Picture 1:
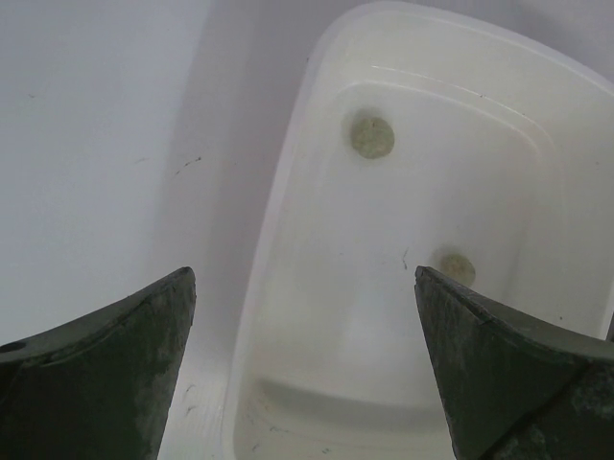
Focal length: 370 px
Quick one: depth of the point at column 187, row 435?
12.4 in
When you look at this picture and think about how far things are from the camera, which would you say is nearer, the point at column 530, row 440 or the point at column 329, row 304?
The point at column 530, row 440
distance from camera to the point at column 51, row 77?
10.8 in
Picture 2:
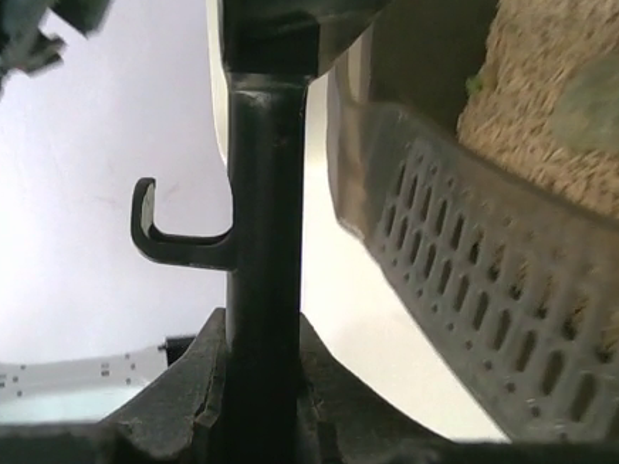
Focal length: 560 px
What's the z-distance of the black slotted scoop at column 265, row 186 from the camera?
3.4 in
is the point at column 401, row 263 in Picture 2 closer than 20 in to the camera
Yes
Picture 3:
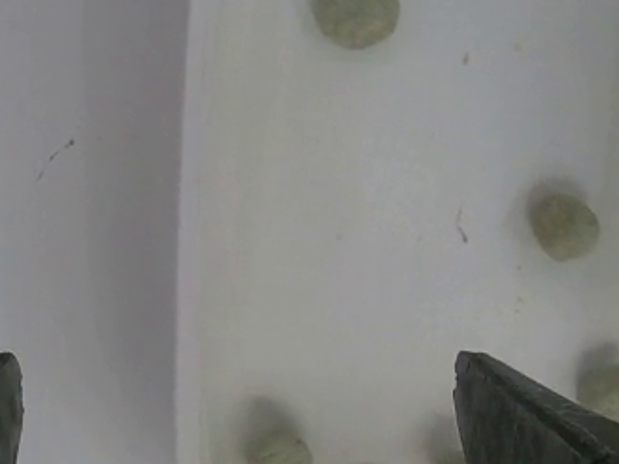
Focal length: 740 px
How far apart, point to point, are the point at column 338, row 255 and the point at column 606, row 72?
6.1 in
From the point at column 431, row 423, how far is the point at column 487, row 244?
3.7 in
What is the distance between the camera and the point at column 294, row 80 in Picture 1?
12.1 in
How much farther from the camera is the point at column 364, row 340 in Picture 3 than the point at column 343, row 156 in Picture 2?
5.1 in
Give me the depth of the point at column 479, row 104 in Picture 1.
12.9 in
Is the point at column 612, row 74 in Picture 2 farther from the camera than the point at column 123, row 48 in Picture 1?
No
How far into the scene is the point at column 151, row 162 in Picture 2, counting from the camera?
33.3 in
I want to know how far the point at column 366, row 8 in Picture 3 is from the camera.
13.0 in
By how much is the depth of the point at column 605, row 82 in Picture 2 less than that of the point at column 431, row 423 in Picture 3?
7.7 in
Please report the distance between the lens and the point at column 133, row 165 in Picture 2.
33.1 in
